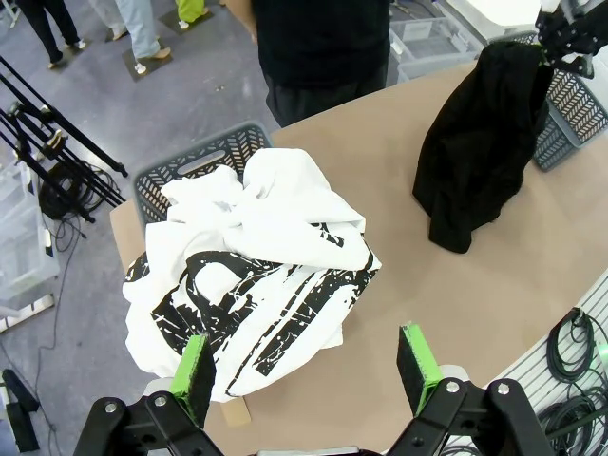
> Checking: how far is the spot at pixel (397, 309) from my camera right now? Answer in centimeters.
That's 53.5 centimeters.
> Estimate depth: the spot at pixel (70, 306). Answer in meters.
Around 1.402 meters.
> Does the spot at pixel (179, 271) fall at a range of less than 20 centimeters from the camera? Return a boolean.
false
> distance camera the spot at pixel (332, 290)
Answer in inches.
The camera is 14.1 inches from the spot at pixel (332, 290).
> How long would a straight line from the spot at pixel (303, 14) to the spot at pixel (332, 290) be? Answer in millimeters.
approx 555 millimeters
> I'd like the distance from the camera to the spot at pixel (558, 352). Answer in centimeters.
61.5 centimeters, roughly.
